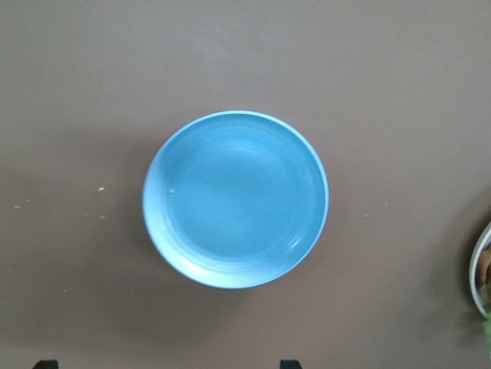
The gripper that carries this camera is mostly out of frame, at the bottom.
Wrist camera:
Operator: tell me up or down in the wrist image to point at the blue plate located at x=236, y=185
1. down
2. up
Robot: 2. up
Operator: What's the along-axis gap between the gripper tips and the blue plate?
1. 26 centimetres
2. 14 centimetres
3. 49 centimetres
Robot: 1. 26 centimetres
Operator: How much lateral travel brings the tool tip in line with the blue plate?
1. left by 6 centimetres
2. right by 6 centimetres
Robot: 2. right by 6 centimetres
